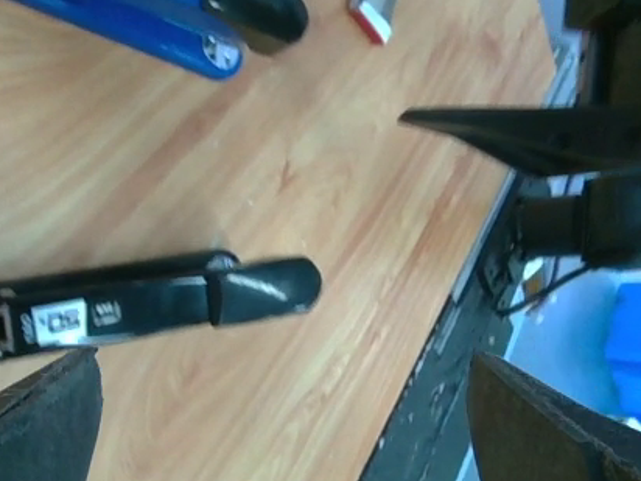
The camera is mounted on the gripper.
[INFO] point (403, 165) camera distance (centimetres): 53
[INFO] point (221, 463) depth (from camera) (centimetres): 36
[INFO] which farther point (22, 421) vs point (21, 284): point (21, 284)
[INFO] more distant: point (129, 136) or point (431, 165): point (431, 165)
[INFO] 3D distance between point (403, 165) and point (431, 165) (centimetres): 5
